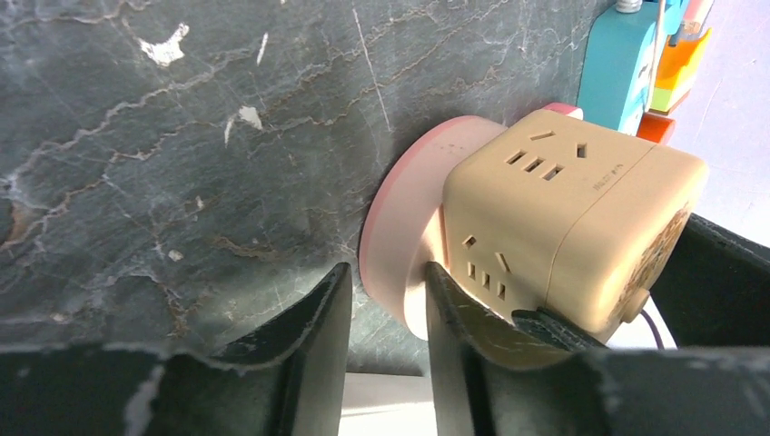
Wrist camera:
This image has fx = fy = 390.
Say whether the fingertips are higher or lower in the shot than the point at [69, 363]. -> In the shot, the fingertips appear higher than the point at [69, 363].
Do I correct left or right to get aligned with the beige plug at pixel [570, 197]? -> My answer: right.
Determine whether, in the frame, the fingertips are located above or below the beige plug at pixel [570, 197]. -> In the frame, the fingertips are below the beige plug at pixel [570, 197].
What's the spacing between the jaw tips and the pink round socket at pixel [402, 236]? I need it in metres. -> That's about 0.017 m.
